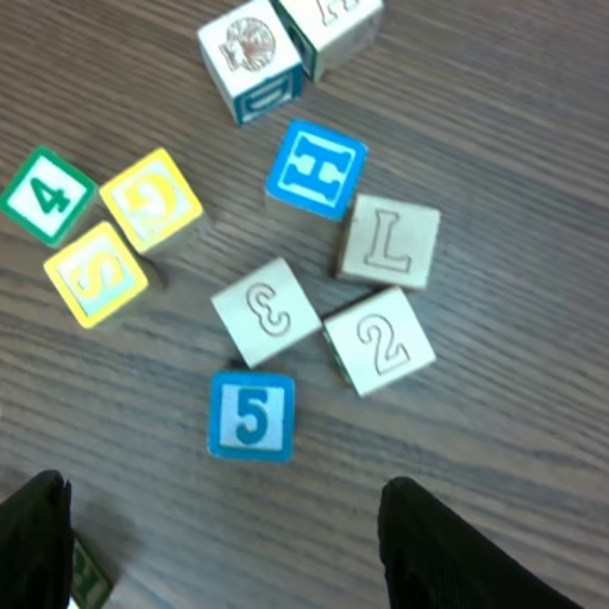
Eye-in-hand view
The cyan cube at (x=317, y=170) lies to the gripper's right.
The end effector points straight at the white acorn cube at (x=246, y=43) after shifting 0.002m to the right and 0.074m up.
For the arm to point straight at the cyan cube at (x=317, y=170), its up/down shift in the gripper's own frame is 0.032m up.
Along the tool axis, the white acorn cube at (x=246, y=43) sits beyond the tool tip by 0.153m.
